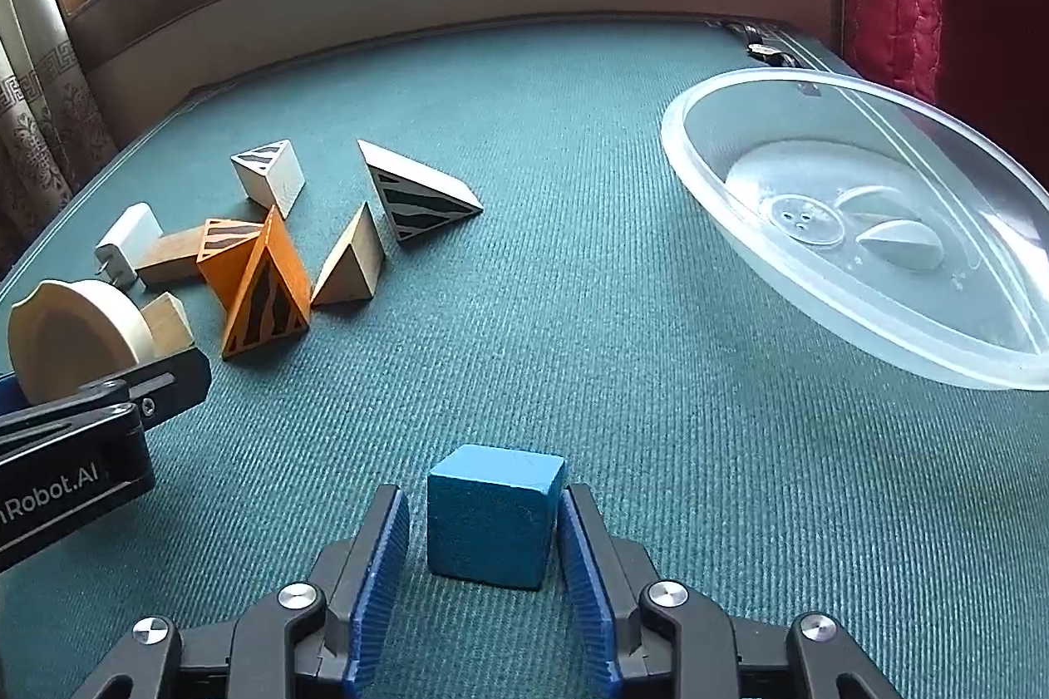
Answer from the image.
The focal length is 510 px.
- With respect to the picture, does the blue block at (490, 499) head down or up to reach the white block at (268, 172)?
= up
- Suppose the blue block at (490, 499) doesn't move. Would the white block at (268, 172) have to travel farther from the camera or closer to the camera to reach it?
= closer
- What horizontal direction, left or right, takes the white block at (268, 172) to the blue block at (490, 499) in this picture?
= right
